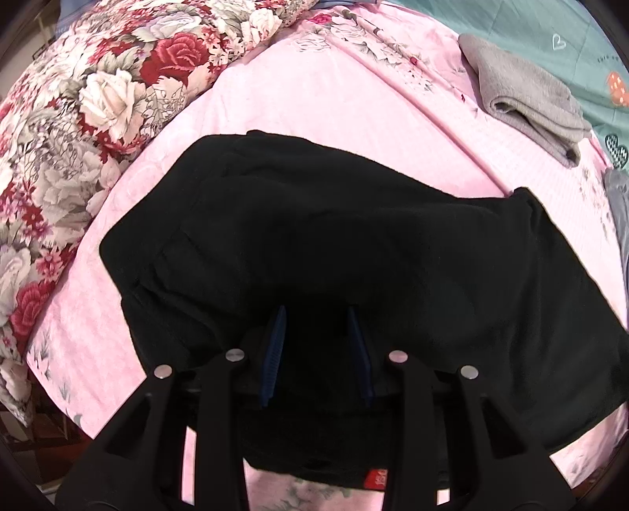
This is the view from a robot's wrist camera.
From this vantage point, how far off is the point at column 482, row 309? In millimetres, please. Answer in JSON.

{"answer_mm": 129}

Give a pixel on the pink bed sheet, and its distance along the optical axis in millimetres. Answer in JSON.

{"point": [334, 87], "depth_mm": 221}

